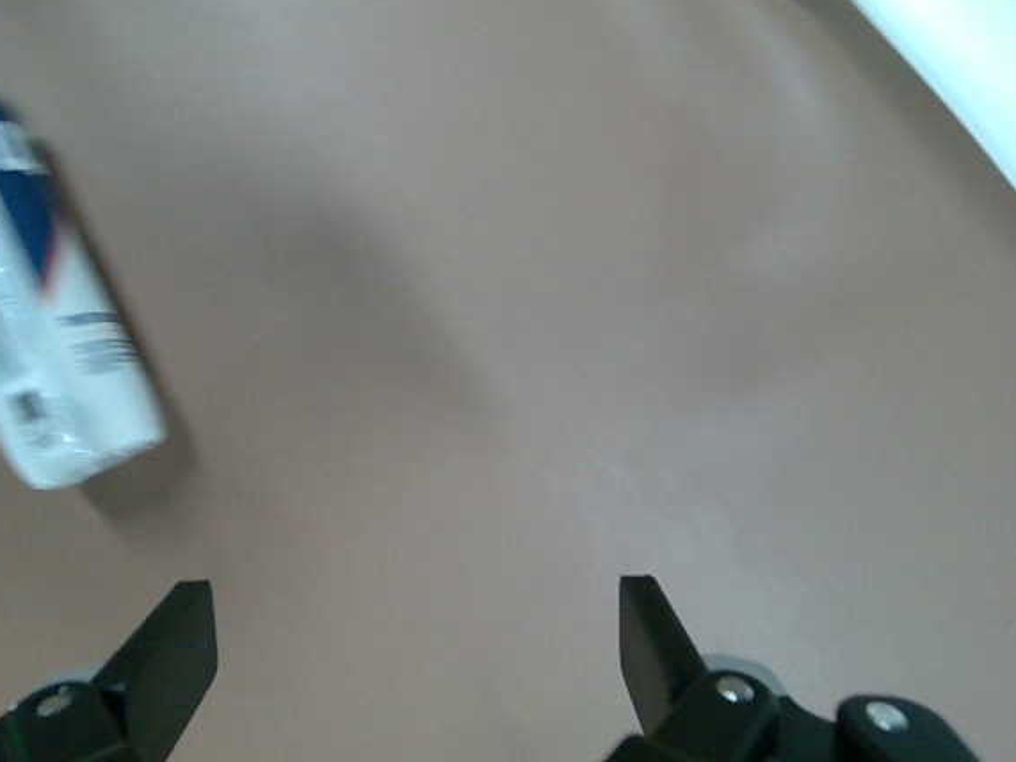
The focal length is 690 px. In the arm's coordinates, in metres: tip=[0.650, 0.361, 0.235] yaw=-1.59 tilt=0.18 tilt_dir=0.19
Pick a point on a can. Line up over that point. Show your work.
Can: pixel (34, 326)
Where the gripper would land: (457, 464)
Gap right in the picture: about -0.212 m
Gap up in the picture: about 0.079 m
Picture right, in the arm's axes = (cos(yaw), sin(yaw)) = (cos(-1.59), sin(-1.59)) = (-0.019, -1.000)
Picture up, in the arm's axes = (-sin(yaw), cos(yaw)) = (1.000, -0.019)
Move = gap right * picture right + gap up * picture up = -0.212 * (-0.019, -1.000) + 0.079 * (1.000, -0.019) = (0.083, 0.210) m
Goal = tip + move = (0.650, 0.361) + (0.083, 0.210) = (0.733, 0.571) m
Length of the move = sqrt(0.083^2 + 0.210^2) = 0.226 m
Lined up before moving (within 0.02 m)? 0.226 >= 0.02, so no
